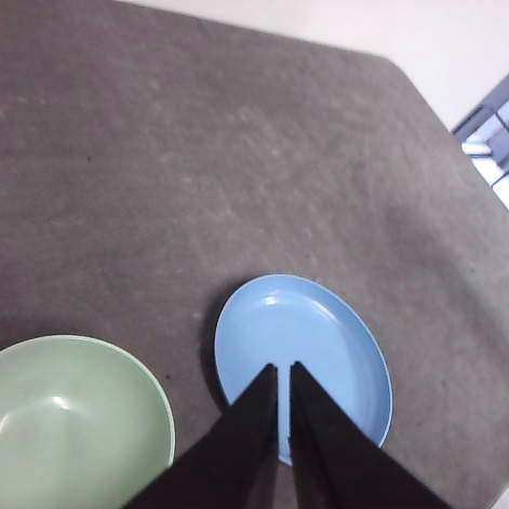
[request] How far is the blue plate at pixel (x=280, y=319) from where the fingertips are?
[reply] 394 millimetres.
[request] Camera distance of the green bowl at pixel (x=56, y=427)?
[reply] 353 millimetres.
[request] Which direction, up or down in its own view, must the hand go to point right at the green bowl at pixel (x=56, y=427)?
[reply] Down.
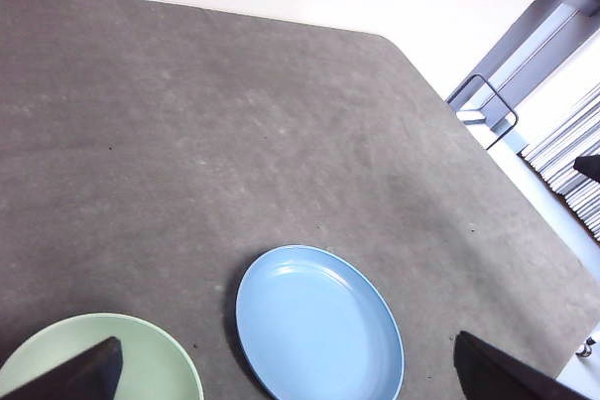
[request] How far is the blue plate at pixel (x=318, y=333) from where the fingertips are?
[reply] 371 millimetres.
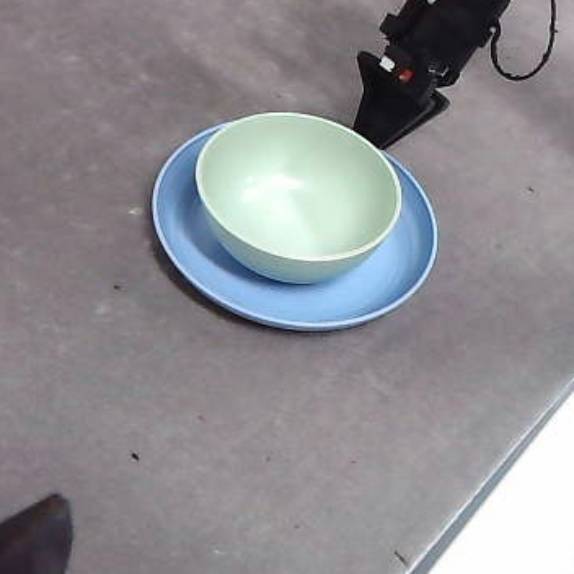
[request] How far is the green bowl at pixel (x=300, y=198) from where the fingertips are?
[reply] 443 millimetres.
